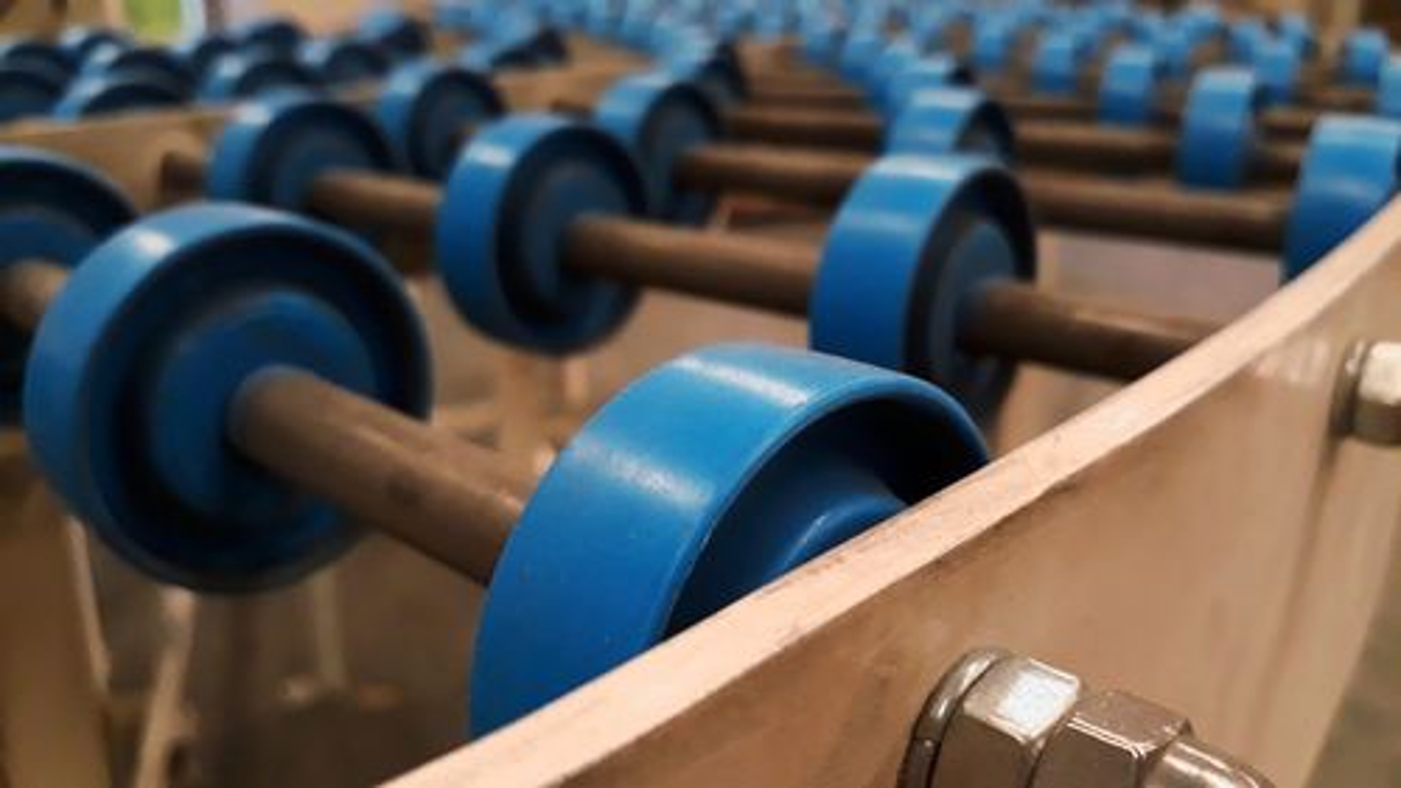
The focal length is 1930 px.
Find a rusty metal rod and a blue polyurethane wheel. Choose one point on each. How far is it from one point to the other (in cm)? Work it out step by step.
Rusty metal rod: at (799, 270), depth ≈ 30.3 cm
Blue polyurethane wheel: at (701, 508), depth ≈ 15.0 cm
Gap in the image plane ≈ 3.2 cm
Depth gap = 30.3 − 15.0 = 15.3 cm
Distance = √(gap in the image plane² + depth gap²) = √(3.2² + 15.3²) = 15.6 cm
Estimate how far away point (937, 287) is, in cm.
26.6
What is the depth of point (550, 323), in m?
0.357
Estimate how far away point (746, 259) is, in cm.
31.3
